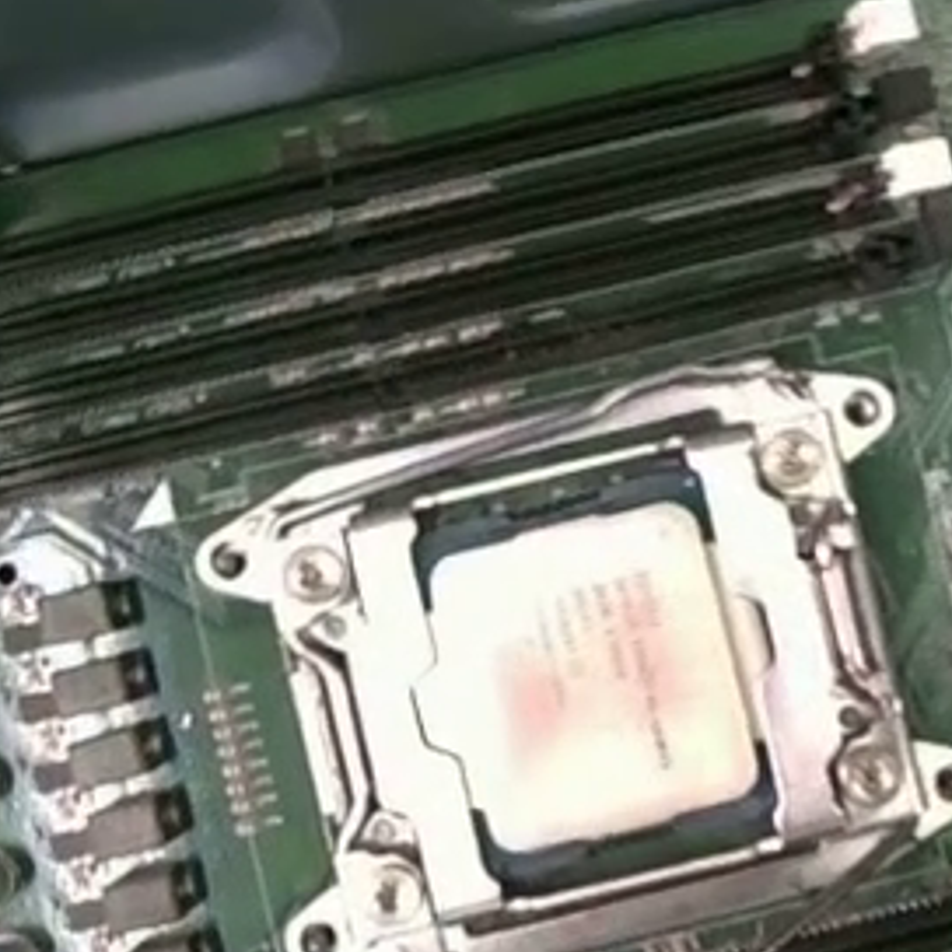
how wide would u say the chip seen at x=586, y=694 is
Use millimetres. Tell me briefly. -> 44 millimetres wide.
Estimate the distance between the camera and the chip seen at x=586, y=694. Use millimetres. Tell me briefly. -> That's 193 millimetres.
